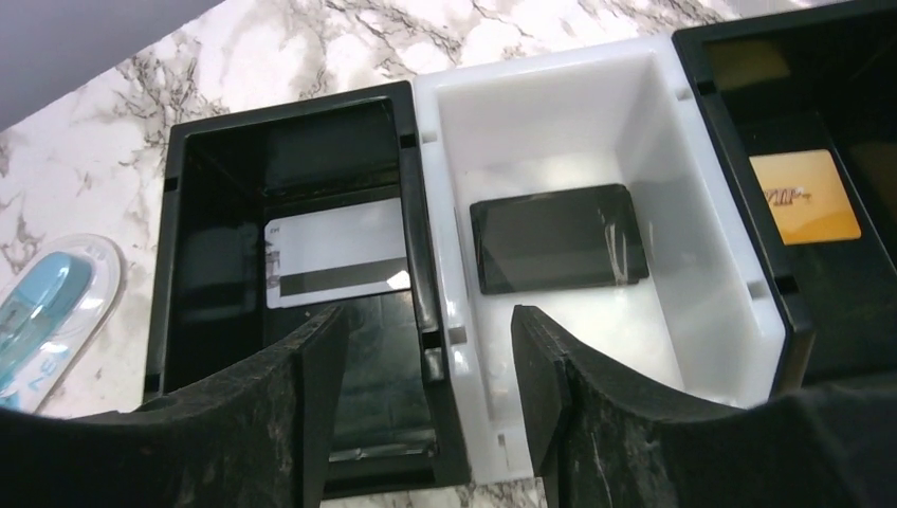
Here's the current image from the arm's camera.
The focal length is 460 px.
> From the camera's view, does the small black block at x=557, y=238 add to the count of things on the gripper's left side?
No
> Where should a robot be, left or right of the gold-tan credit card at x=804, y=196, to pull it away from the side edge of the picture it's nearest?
Left
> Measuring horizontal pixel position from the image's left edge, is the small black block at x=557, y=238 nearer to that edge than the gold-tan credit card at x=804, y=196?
Yes
